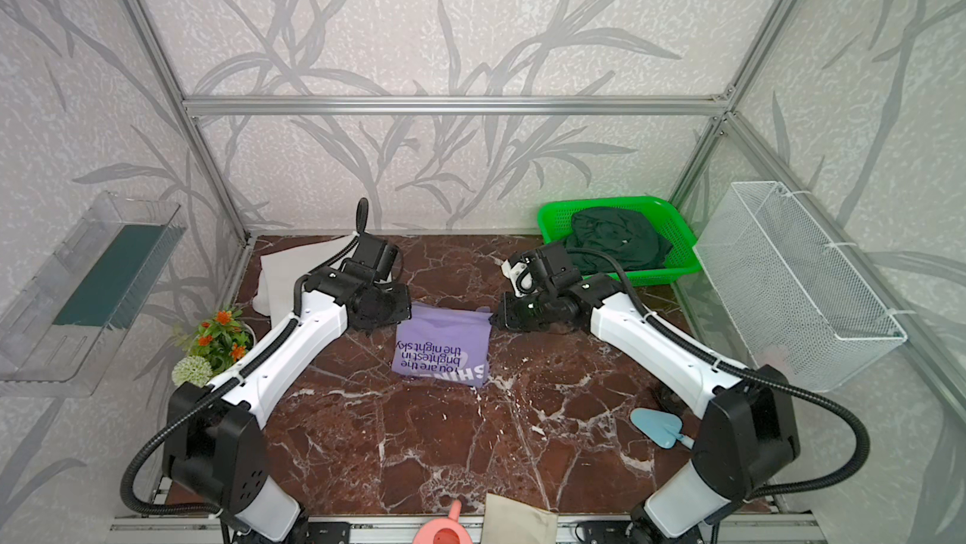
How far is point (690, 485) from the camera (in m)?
0.552
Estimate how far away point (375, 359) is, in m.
0.989
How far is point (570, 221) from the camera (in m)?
1.204
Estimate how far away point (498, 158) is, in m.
1.112
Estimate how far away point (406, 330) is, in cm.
87.0
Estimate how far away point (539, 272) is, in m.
0.695
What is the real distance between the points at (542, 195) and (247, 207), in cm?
81.3
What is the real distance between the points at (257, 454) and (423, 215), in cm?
87.6
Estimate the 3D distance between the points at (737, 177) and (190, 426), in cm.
113.9
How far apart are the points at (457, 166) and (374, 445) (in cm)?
69.1
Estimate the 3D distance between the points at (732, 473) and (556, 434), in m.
0.447
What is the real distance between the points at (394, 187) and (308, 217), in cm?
27.2
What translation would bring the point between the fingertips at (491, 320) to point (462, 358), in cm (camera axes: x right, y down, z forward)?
-5.5, 8.0, 3.3
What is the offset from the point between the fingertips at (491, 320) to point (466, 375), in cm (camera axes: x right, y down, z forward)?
-4.6, 11.7, 4.4
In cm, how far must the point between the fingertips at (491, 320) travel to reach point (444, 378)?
16.4
